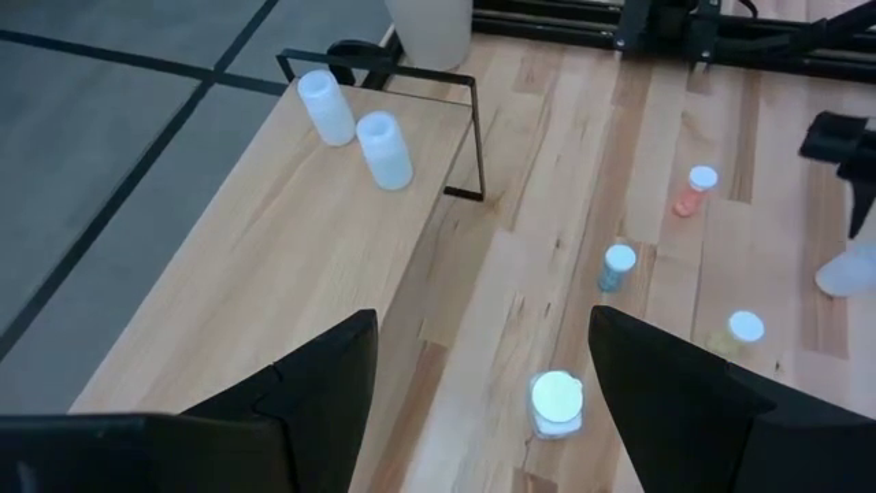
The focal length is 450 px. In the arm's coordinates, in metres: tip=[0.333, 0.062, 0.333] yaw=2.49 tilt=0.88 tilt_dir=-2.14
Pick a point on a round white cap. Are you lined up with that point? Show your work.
Round white cap: pixel (557, 389)
Going straight down, the gripper lands at: (494, 461)
Offset right in the picture ~ 0.054 m
Offset up in the picture ~ 0.043 m
Picture right, in the arm's axes = (cos(yaw), sin(yaw)) = (cos(2.49), sin(2.49)) = (-0.795, 0.606)
Picture up, in the arm's axes = (-sin(yaw), cos(yaw)) = (-0.606, -0.795)
Move = offset right * picture right + offset up * picture up = 0.054 * (-0.795, 0.606) + 0.043 * (-0.606, -0.795) = (-0.069, -0.001) m
New position = tip + move = (0.333, 0.062) + (-0.069, -0.001) = (0.264, 0.061) m
Distance to move = sqrt((-0.069)**2 + (-0.001)**2) = 0.069 m
Lined up (within 0.02 m)? 0.069 >= 0.02, so no
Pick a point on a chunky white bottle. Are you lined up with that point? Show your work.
Chunky white bottle: pixel (320, 93)
Going straight down, the gripper lands at: (494, 461)
Offset right in the picture ~ -0.123 m
Offset up in the picture ~ 0.254 m
Picture right, in the arm's axes = (cos(yaw), sin(yaw)) = (cos(2.49), sin(2.49)) = (-0.795, 0.606)
Picture up, in the arm's axes = (-sin(yaw), cos(yaw)) = (-0.606, -0.795)
Move = offset right * picture right + offset up * picture up = -0.123 * (-0.795, 0.606) + 0.254 * (-0.606, -0.795) = (-0.056, -0.276) m
New position = tip + move = (0.333, 0.062) + (-0.056, -0.276) = (0.277, -0.214) m
Distance to move = sqrt((-0.056)**2 + (-0.276)**2) = 0.282 m
Lined up (within 0.02 m)? 0.282 >= 0.02, so no
